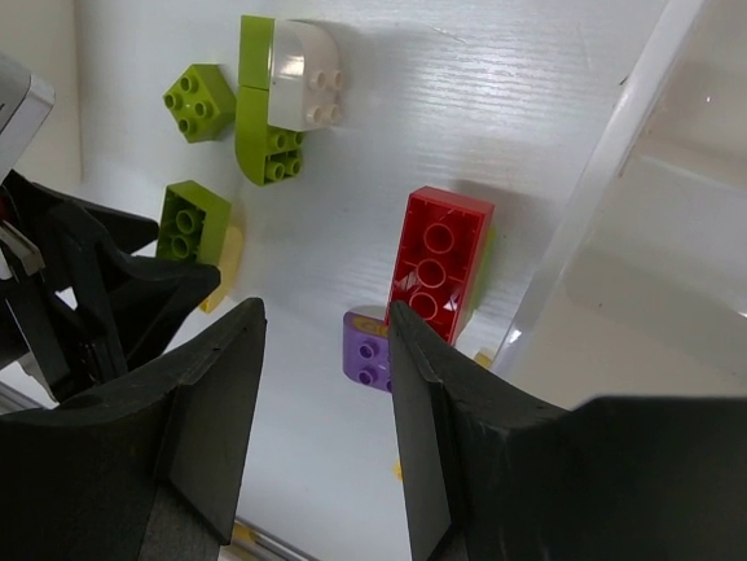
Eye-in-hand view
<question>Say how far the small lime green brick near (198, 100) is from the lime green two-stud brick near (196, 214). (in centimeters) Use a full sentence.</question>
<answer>The distance of the small lime green brick near (198, 100) from the lime green two-stud brick near (196, 214) is about 6.3cm.</answer>
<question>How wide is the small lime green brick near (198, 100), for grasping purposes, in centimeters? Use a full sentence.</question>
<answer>The true width of the small lime green brick near (198, 100) is 3.5cm.</answer>
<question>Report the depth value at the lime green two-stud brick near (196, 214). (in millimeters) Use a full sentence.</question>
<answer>The lime green two-stud brick near (196, 214) appears at a camera distance of 275mm.</answer>
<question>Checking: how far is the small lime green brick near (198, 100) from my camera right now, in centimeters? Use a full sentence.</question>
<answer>The small lime green brick near (198, 100) sits 27.7cm from the camera.</answer>
